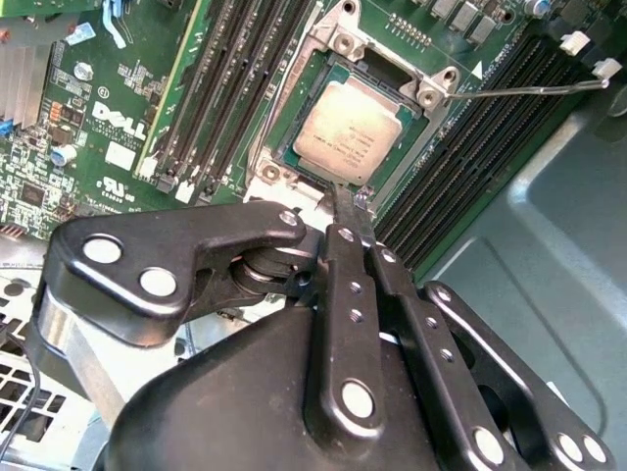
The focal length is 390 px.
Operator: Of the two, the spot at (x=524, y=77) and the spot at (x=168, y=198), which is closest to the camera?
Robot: The spot at (x=524, y=77)
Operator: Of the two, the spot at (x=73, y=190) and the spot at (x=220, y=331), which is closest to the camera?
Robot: The spot at (x=73, y=190)
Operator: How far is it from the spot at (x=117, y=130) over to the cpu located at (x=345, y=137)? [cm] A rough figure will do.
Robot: ~11 centimetres
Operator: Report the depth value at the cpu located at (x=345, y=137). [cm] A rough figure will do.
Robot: ~19 centimetres
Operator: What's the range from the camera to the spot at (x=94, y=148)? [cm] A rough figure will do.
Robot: ~20 centimetres
